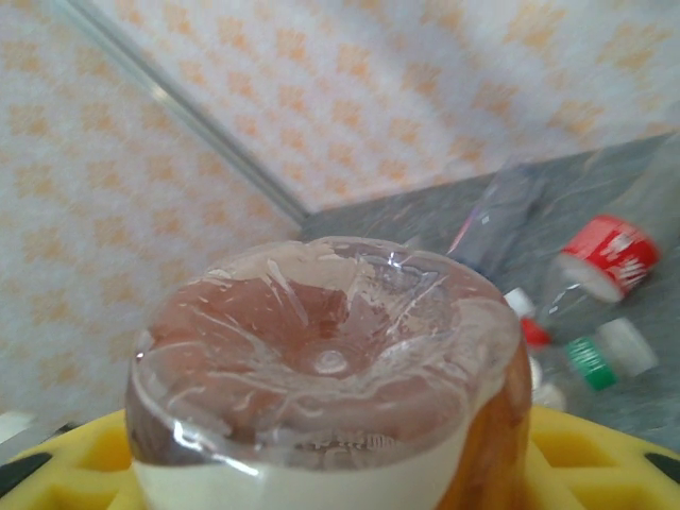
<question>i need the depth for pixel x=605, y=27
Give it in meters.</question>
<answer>That's 0.396 m.</answer>
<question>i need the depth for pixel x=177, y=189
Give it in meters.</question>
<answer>That's 0.754 m.</answer>
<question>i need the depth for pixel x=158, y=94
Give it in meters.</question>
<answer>That's 0.732 m.</answer>
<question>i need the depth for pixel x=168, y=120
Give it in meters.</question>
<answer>That's 0.751 m.</answer>
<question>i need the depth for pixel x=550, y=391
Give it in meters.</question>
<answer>That's 0.309 m.</answer>
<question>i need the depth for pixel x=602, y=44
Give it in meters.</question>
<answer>That's 0.409 m.</answer>
